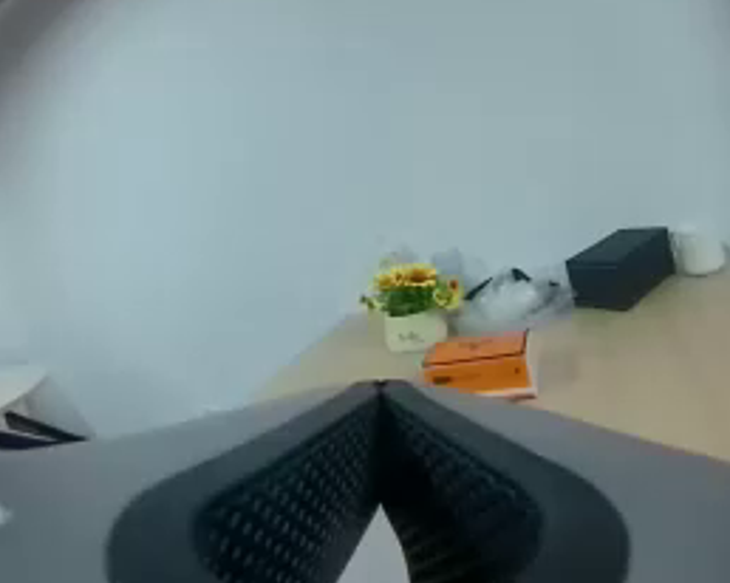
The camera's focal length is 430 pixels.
Q1. What's the camera's distance to the spot at pixel column 196, row 318 (centimeters)?
A1. roughly 154 centimetres

Q2. Report the depth value at the spot at pixel column 174, row 397. Measure in centimeters.
A2. roughly 177 centimetres

Q3. Does the spot at pixel column 343, row 431 sit beyond the 5 centimetres mark from the camera? Write 1 for yes and 0 for no.
A3. 1

Q4. How far would I have to move to get from the spot at pixel column 207, row 389 to the spot at pixel column 72, row 332 in a straight line (centimeters)?
A4. roughly 90 centimetres

Q5. Estimate the real-world distance between the spot at pixel column 196, row 318 and the spot at pixel column 485, row 290. Measure in centimeters.
A5. roughly 107 centimetres

Q6. What's the distance to the spot at pixel column 207, row 389 from the camera position (centimeters)?
A6. roughly 166 centimetres

Q7. Who's farther from the camera here, the spot at pixel column 485, row 290 or the spot at pixel column 72, row 332?
A7. the spot at pixel column 72, row 332

